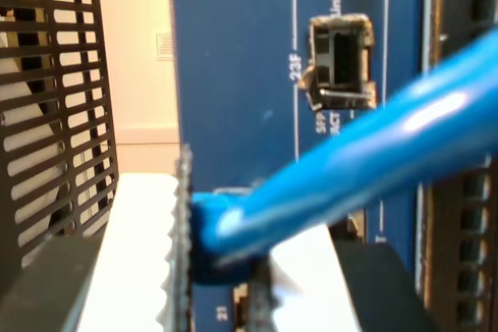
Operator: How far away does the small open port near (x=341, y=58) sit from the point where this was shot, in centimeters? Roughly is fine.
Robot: 11 centimeters or so.
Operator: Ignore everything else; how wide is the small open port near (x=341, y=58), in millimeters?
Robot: roughly 11 millimeters
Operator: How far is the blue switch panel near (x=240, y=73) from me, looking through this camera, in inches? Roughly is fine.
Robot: About 4 inches.
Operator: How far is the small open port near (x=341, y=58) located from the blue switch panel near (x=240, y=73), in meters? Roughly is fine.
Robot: Around 0.02 meters, point to point.
